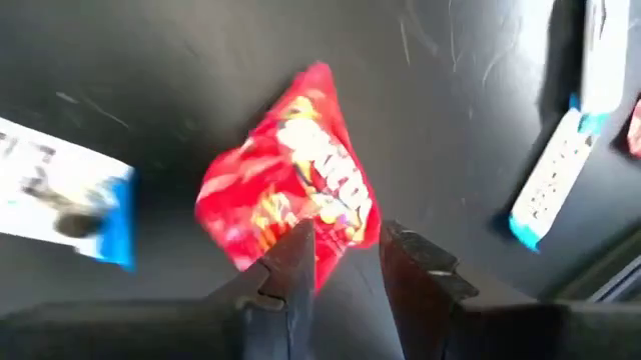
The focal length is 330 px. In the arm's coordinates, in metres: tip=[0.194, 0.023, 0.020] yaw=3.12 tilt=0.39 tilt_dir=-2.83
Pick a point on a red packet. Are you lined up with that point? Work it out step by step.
Red packet: at (291, 190)
Going straight down, the gripper lands at: (340, 226)
Error right in the picture ≈ -0.016 m
Error up in the picture ≈ 0.014 m
Picture right, in the arm's axes = (cos(yaw), sin(yaw)) = (cos(3.12), sin(3.12)) = (-1.000, 0.022)
Picture up, in the arm's axes = (-sin(yaw), cos(yaw)) = (-0.022, -1.000)
Move = error right * picture right + error up * picture up = -0.016 * (-1.000, 0.022) + 0.014 * (-0.022, -1.000) = (0.016, -0.014) m
Goal = tip + move = (0.194, 0.023) + (0.016, -0.014) = (0.210, 0.009) m
Length of the move = sqrt(0.016^2 + (-0.014)^2) = 0.021 m
Lined up (within 0.02 m)? 0.021 >= 0.02, so no
